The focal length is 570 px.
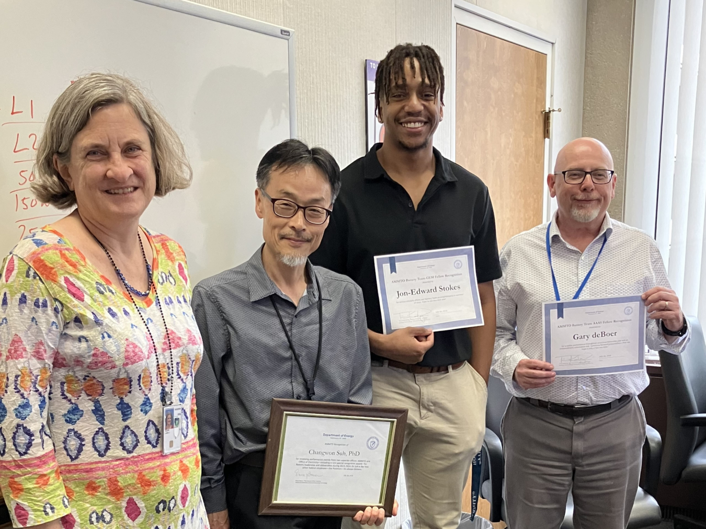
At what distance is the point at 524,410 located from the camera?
181 cm

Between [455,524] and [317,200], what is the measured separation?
3.45 feet

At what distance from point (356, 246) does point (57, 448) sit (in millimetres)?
886

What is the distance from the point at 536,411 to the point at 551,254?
1.63ft

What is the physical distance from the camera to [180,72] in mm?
1521

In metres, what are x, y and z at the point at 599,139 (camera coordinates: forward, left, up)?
(3.57, -1.56, 0.79)

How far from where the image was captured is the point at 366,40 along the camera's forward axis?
212cm

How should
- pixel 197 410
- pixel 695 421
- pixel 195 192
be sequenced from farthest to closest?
pixel 695 421, pixel 195 192, pixel 197 410

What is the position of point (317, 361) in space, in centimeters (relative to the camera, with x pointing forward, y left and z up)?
(126, 8, -22)

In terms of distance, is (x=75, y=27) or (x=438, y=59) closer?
(x=75, y=27)

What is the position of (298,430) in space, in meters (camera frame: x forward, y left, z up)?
(1.20, 0.12, -0.35)

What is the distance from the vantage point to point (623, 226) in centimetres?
183

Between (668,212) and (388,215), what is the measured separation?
2.47 m

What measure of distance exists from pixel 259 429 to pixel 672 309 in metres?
1.25

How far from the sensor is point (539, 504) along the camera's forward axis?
179cm

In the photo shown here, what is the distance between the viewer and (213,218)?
163 centimetres

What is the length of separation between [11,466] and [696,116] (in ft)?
11.7

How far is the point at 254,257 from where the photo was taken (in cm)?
131

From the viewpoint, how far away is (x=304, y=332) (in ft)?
4.13

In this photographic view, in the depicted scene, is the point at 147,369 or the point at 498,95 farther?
the point at 498,95

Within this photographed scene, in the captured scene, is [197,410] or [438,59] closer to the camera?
[197,410]

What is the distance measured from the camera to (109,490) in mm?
936

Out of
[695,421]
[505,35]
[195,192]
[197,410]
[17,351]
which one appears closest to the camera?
[17,351]
